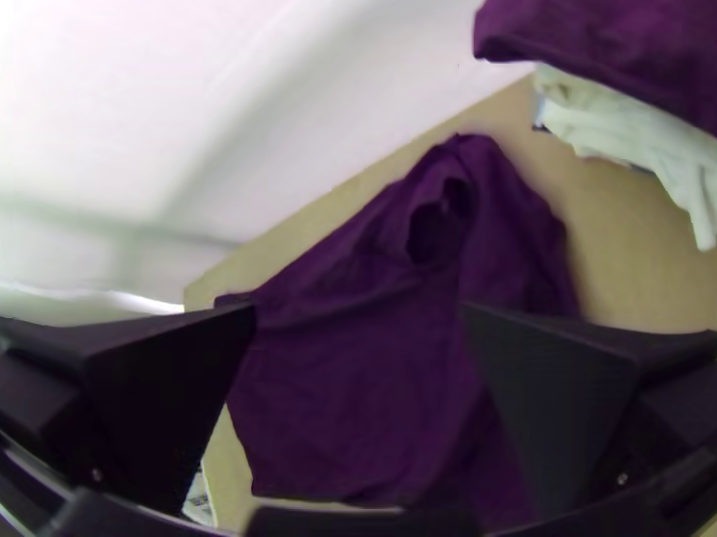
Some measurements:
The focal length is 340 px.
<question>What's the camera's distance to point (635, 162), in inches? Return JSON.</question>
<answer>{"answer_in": 7.7}</answer>
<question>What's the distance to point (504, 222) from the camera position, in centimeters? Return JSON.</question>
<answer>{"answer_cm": 29.7}</answer>
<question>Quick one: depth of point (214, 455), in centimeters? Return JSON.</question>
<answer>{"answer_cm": 65.3}</answer>
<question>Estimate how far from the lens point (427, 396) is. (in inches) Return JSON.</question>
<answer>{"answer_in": 13.9}</answer>
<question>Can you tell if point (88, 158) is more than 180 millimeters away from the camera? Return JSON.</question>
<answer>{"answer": true}</answer>
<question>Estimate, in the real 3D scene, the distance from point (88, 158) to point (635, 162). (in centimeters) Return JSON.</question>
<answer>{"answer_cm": 72.0}</answer>
